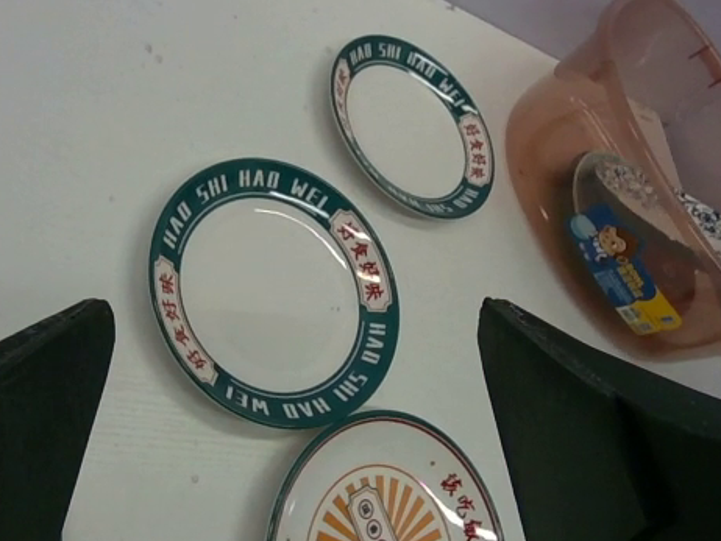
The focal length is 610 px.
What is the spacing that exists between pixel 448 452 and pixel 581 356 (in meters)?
0.38

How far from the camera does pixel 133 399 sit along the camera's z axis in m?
0.36

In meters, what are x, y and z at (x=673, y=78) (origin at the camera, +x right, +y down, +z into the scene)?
(0.392, -0.241, 0.778)

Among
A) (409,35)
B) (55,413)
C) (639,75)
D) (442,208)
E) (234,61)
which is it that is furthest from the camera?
(639,75)

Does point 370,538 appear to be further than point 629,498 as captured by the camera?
Yes

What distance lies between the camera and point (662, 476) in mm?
76

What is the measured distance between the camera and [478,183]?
23.94 inches

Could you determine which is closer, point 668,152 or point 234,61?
point 234,61

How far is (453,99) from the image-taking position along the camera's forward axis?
2.090 feet

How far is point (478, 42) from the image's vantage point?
729 mm

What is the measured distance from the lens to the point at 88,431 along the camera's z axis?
0.13 meters

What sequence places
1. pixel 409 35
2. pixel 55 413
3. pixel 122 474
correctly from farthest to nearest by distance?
pixel 409 35 → pixel 122 474 → pixel 55 413

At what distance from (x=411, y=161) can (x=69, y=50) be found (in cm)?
30.7

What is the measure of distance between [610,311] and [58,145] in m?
0.53

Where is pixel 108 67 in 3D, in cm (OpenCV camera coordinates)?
(-18.2, -14.7, 42.2)

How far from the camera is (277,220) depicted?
0.46 metres

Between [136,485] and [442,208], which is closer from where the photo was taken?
[136,485]

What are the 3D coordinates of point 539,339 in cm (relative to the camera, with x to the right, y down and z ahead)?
(3.3, 1.3, 11.6)

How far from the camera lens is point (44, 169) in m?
0.37

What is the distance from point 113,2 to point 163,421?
31.5cm

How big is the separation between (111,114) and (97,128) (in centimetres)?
1.7

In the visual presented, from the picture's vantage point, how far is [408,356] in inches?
19.54

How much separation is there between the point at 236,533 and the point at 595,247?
1.386 feet
